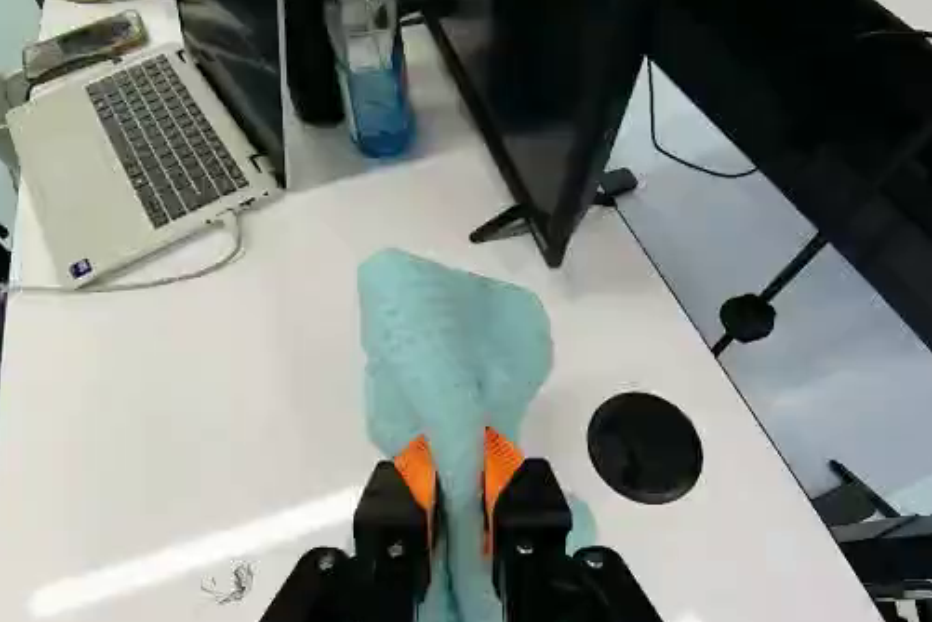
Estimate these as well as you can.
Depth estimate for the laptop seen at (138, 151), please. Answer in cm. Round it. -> approx. 48 centimeters
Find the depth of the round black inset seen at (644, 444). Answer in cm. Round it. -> approx. 35 centimeters
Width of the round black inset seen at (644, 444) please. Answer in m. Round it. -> approx. 0.09 meters
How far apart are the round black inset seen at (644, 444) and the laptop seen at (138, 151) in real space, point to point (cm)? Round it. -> approx. 60 centimeters
